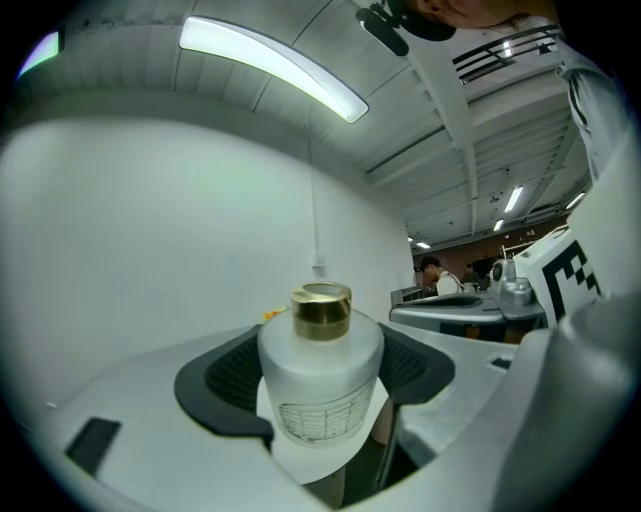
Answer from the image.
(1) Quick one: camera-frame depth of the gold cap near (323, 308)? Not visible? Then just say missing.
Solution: Roughly 0.061 metres.
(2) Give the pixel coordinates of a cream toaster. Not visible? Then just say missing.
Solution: missing
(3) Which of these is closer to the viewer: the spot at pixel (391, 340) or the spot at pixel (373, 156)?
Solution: The spot at pixel (391, 340).
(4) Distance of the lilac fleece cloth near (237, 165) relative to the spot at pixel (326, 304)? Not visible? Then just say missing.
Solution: missing
